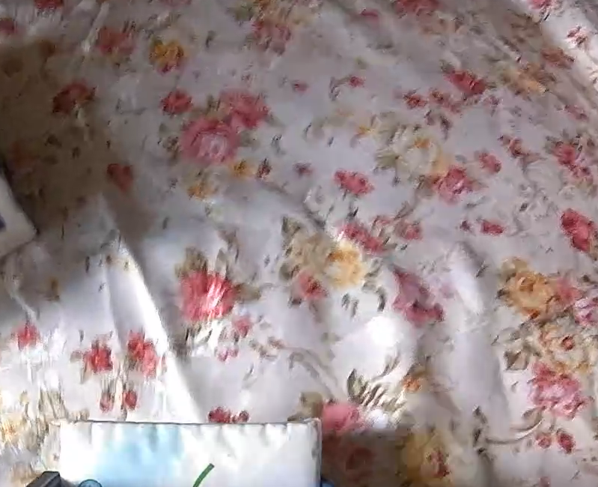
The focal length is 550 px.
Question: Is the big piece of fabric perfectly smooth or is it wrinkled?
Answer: The fabric is wrinkled, with several visible creases.

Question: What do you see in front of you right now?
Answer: I see a shiny, pale cloth printed with pink, red and yellow flowers, with a white object bearing a green mark at the bottom edge and part of another white object at the left edge.

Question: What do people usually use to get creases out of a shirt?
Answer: An iron

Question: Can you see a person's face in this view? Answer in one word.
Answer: No

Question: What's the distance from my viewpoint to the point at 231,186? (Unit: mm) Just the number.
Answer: 238

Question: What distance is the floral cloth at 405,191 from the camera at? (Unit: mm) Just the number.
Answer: 247

